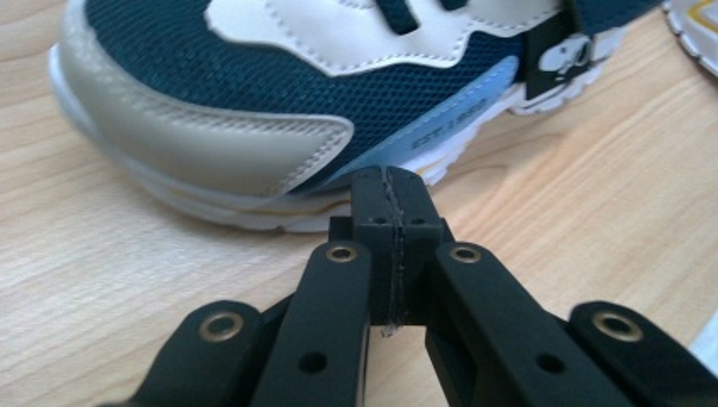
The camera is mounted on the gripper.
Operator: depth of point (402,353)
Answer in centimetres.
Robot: 11.6 centimetres.
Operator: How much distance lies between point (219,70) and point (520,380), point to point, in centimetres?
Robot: 8.8 centimetres.
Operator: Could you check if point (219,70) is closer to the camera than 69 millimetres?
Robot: No.
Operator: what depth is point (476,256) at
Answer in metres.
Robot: 0.076 metres.
